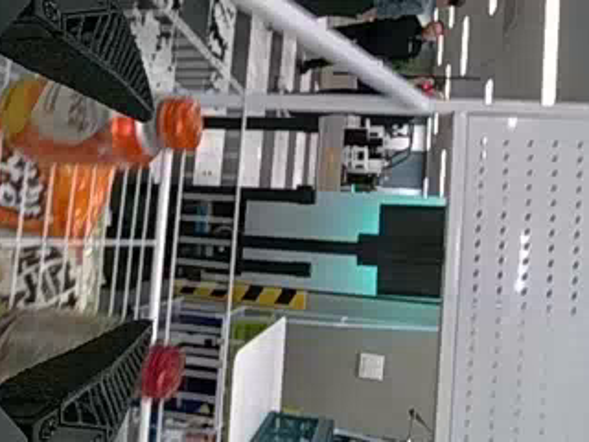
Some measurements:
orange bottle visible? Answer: Yes.
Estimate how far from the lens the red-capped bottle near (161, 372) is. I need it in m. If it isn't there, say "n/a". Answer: 0.270 m.
